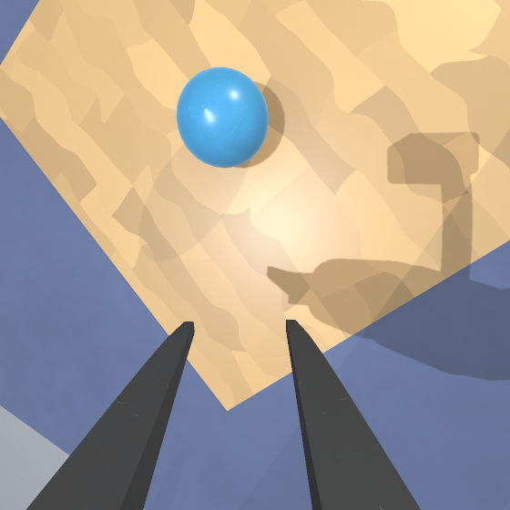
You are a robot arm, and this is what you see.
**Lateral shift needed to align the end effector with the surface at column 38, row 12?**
left by 16.7 centimeters

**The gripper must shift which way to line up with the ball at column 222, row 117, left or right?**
left

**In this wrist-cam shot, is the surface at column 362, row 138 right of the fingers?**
yes

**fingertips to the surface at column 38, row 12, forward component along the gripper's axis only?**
roughly 17.3 centimeters

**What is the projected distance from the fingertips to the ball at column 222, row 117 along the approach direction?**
roughly 5.7 centimeters

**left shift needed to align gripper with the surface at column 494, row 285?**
no

